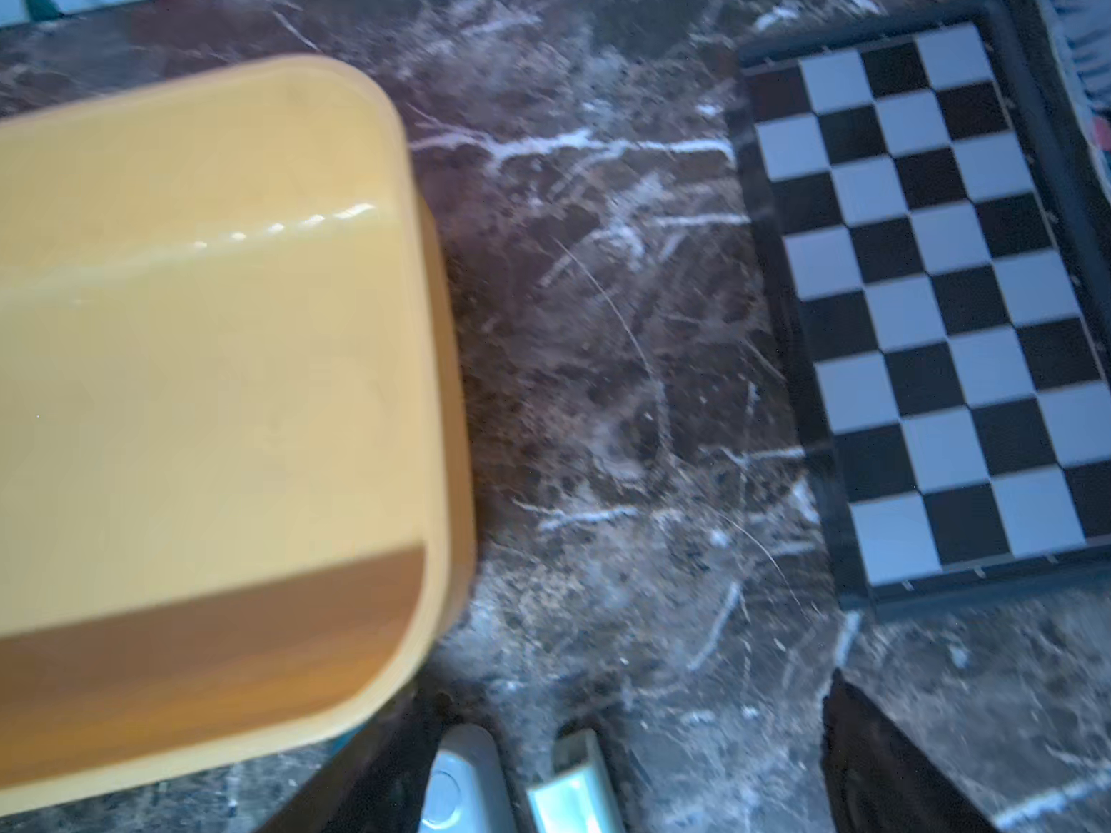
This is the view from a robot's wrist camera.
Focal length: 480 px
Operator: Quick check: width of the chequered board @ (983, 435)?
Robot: 4.5 in
